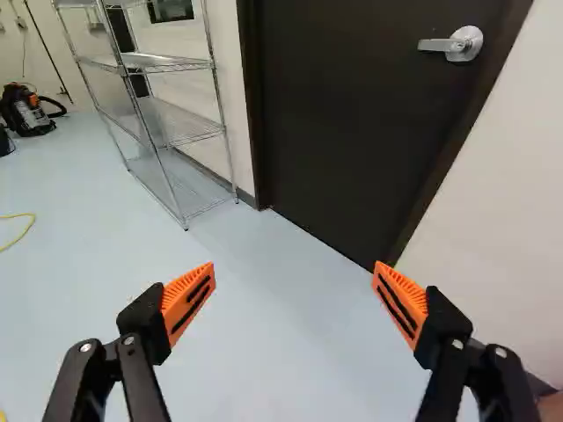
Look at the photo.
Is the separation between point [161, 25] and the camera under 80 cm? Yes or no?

no

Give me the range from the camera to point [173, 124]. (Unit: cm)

~127.7 cm

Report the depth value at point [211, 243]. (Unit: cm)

~124.3 cm

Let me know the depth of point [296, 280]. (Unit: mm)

~1067 mm

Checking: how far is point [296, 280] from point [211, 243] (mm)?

~555 mm

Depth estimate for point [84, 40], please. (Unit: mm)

~2681 mm

